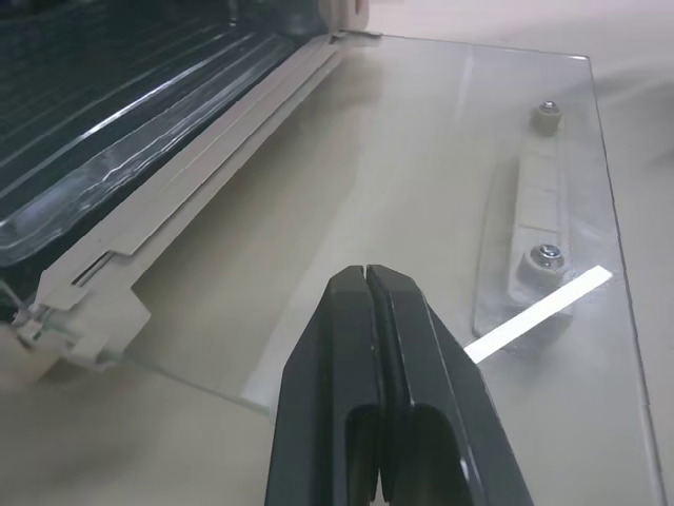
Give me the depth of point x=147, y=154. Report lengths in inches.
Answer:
6.4 inches.
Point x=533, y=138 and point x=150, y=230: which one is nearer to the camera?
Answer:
Point x=150, y=230.
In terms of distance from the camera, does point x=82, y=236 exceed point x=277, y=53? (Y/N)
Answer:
N.
